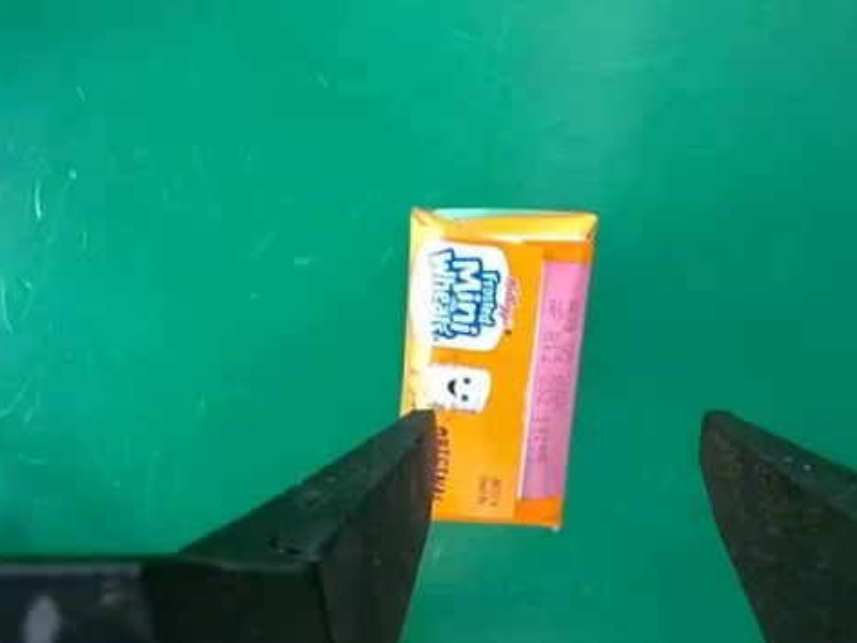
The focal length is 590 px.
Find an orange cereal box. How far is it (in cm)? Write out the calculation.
Pixel: (498, 364)
Opposite edges: (485, 521), (504, 209)
Span in the image = sqrt((504 - 485)^2 + (521 - 209)^2) = 313 px
Actual span ≈ 7.1 cm
Depth = focal length * actual span / span in the image = 590 * 7.1 / 313 = 13.4 cm
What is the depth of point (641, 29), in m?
0.23
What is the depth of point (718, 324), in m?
0.26
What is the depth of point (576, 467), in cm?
26.7
